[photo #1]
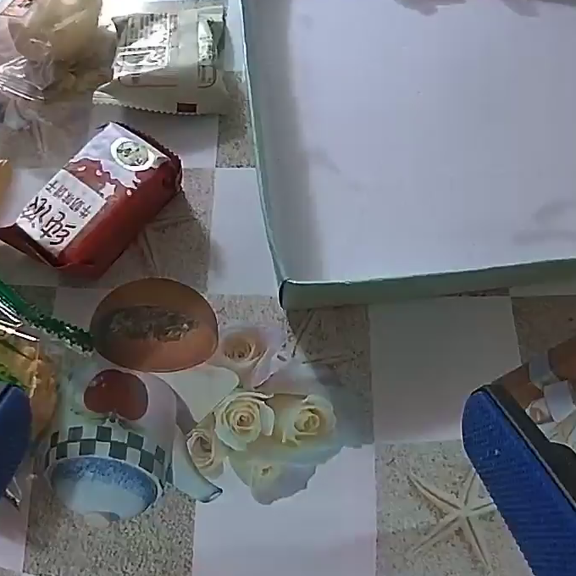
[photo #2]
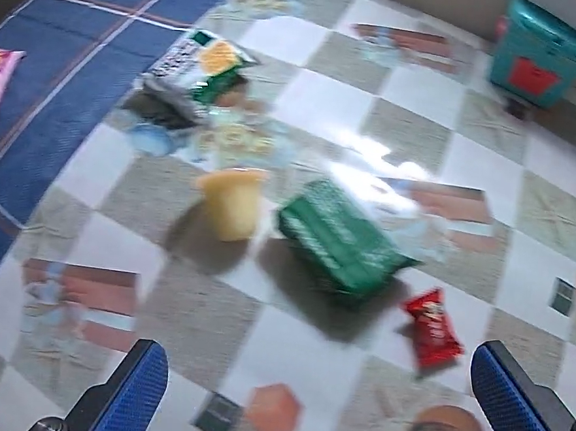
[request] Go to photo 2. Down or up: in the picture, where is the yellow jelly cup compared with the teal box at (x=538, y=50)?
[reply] down
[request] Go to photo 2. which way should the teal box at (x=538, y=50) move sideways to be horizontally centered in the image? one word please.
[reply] left
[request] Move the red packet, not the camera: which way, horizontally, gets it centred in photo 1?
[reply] right
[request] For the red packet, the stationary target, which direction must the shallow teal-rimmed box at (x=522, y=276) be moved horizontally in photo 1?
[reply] left
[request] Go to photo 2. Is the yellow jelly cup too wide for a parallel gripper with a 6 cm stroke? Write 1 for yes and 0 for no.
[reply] 0
